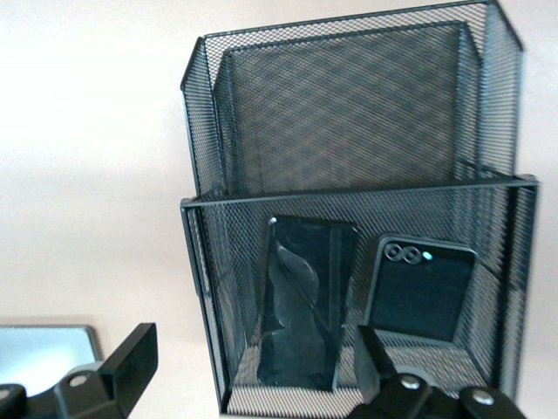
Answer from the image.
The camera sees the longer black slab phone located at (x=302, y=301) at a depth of 28.0 cm.
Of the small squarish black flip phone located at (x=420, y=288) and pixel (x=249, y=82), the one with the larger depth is pixel (x=249, y=82).
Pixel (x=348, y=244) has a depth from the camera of 26.3 cm.
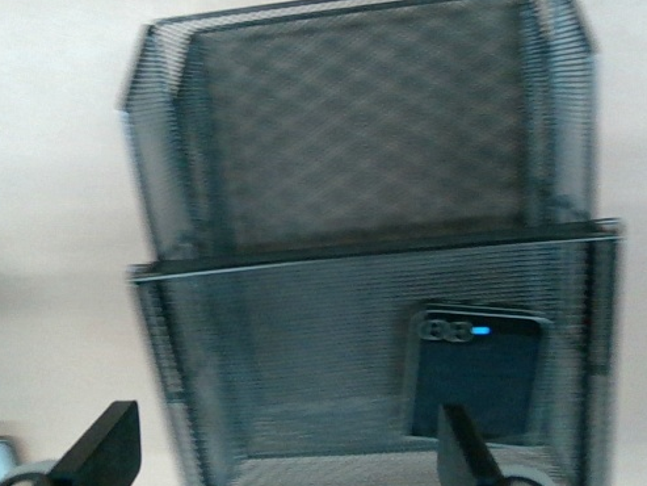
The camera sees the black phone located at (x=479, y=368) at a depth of 27.8 cm.
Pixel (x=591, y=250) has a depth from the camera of 26.2 cm.
